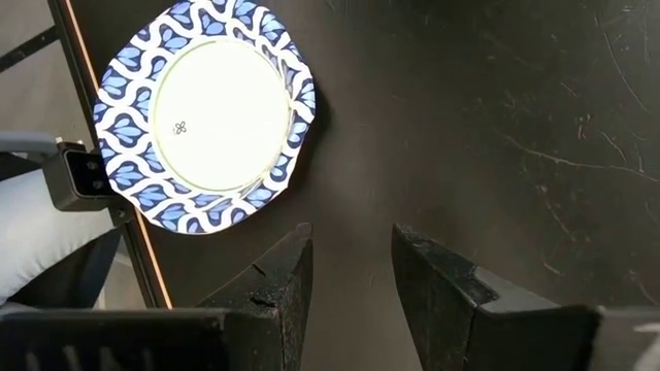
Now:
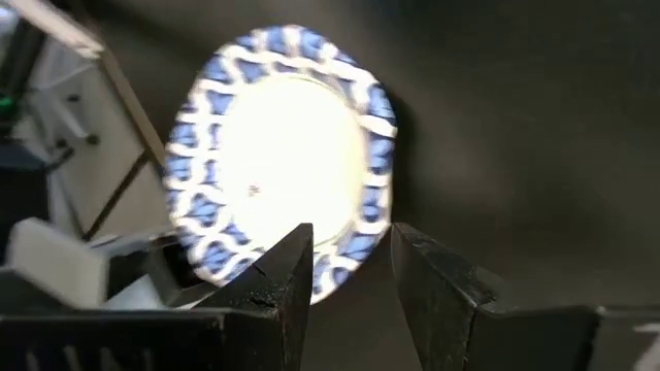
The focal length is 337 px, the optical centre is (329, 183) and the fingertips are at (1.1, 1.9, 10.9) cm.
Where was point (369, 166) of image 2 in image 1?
[287, 139]
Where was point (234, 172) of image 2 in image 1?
[166, 106]
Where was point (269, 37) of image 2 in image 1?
[237, 5]
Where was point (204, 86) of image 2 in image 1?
[163, 19]
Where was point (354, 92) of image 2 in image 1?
[293, 80]
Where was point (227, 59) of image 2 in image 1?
[193, 5]
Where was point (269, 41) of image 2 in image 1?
[235, 8]
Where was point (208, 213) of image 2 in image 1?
[130, 135]
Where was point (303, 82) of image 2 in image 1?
[254, 54]
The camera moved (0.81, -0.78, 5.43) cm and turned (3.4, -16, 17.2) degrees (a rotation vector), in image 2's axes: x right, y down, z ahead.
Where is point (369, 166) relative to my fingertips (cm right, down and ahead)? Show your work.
In image 1: (287, 139)
Lens distortion: small
Without the rotation = (287, 139) rotated by (-3.4, 16, -17.2) degrees = (372, 159)
Shift in y = 159 - 166 = -7 px, too small to triangulate
Depth by eye ≈ 18.8 cm
Right of the camera = (x - centre x) × depth / focal length = (369 - 329) × 18.8 / 337 = 2.2 cm
Down from the camera = (y - centre y) × depth / focal length = (166 - 183) × 18.8 / 337 = -0.9 cm
Offset = (right, down, depth) - fingertips = (2.2, -0.9, 18.8) - (1.1, 1.9, 10.9) = (1.1, -2.8, 7.9) cm
Would closing now pinch that exact spot? no
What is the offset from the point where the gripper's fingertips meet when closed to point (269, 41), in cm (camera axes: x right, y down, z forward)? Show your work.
In image 1: (235, 8)
Lens distortion: small
Without the rotation = (235, 8) rotated by (-3.4, 16, -17.2) degrees = (291, 60)
Shift in x = 291 - 269 = 22 px
Pixels from centre = 291 - 329 = -38 px
Depth = (focal length × move right - pixels from centre × move ahead) / shift = (337 × 0.81 - (-38) × 5.43) / 22 = (272.97 - (-206.34)) / 22 = 479.31 / 22 = 21.8 cm
Right of the camera = (x - centre x) × depth / focal length = (269 - 329) × 21.8 / 337 = -3.9 cm
Down from the camera = (y - centre y) × depth / focal length = (41 - 183) × 21.8 / 337 = -9.2 cm
Offset = (right, down, depth) - fingertips = (-3.9, -9.2, 21.8) - (1.1, 1.9, 10.9) = (-5.0, -11.1, 10.9) cm
Would closing now pinch that exact spot? no
